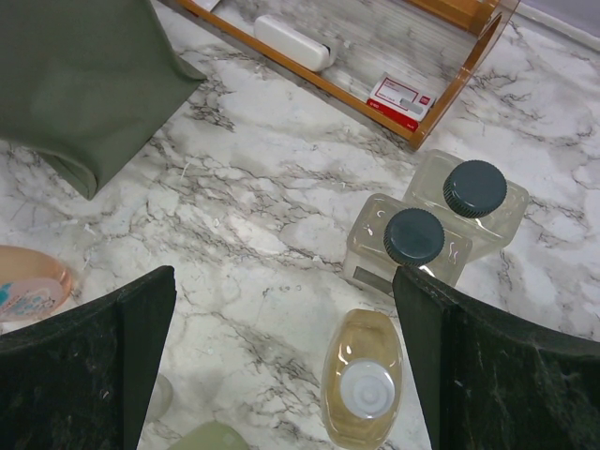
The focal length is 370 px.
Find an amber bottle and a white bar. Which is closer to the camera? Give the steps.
Amber bottle: pixel (363, 375), depth ~ 20.1 cm
White bar: pixel (292, 42), depth ~ 43.5 cm
Compare the depths: 20.1 < 43.5
Closer to the camera: amber bottle
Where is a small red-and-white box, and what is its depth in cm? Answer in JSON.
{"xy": [403, 96], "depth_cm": 42.3}
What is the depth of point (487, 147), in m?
0.422
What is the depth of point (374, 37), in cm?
47.4
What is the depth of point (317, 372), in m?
0.375
